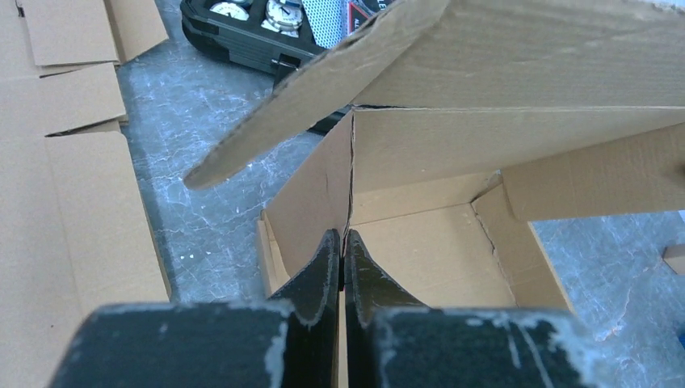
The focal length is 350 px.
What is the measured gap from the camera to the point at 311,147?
1.215 ft

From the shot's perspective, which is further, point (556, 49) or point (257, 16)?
point (257, 16)

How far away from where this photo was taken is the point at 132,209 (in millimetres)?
268

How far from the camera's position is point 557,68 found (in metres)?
0.117

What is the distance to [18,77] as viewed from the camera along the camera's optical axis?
0.284 metres

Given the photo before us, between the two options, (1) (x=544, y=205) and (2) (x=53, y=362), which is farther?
(1) (x=544, y=205)

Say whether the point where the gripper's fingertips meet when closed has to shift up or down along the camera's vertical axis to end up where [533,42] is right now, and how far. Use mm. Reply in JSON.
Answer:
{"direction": "up", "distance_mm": 62}

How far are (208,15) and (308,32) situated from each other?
0.313 feet

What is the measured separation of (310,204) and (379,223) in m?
0.172

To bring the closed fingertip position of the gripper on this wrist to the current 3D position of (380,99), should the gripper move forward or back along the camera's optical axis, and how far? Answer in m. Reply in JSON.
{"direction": "back", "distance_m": 0.030}

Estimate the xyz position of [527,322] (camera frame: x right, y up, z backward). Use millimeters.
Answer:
(17, -12, -32)

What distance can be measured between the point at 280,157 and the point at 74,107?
0.176m

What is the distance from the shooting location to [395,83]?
0.362 ft

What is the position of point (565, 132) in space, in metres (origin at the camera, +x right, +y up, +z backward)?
(0.130, 0.038, -0.207)

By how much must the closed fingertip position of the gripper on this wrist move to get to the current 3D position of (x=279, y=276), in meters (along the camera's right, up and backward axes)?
(-0.050, -0.042, -0.111)

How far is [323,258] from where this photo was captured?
0.109 meters

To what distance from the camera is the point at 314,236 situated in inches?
7.68

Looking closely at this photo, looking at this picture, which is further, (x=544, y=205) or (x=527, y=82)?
(x=544, y=205)

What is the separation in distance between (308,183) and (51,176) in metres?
0.219

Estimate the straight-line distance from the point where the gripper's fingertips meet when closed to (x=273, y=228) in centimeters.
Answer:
13.4

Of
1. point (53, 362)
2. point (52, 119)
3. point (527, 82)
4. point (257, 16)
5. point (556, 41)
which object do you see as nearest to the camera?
point (556, 41)

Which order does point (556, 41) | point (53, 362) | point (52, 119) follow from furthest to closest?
1. point (52, 119)
2. point (53, 362)
3. point (556, 41)

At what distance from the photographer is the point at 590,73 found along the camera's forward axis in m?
0.125

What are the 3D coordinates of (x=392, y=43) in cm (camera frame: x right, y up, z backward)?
(1.1, 3.9, -8.9)

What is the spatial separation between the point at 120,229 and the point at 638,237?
63.4cm

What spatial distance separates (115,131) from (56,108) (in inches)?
2.10

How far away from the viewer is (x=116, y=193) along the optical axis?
0.270 metres
